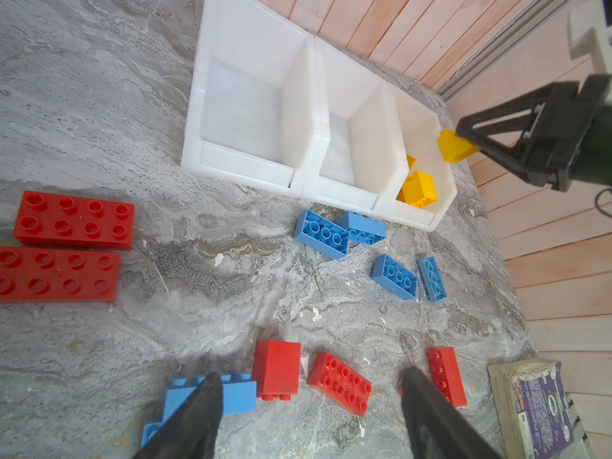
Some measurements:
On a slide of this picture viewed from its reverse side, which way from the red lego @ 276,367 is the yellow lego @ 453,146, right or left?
left

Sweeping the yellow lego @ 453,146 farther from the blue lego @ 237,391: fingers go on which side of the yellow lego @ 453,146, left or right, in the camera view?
left

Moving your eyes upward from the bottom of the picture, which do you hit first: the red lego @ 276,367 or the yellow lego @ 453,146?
the red lego

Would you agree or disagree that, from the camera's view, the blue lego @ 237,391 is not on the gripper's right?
agree

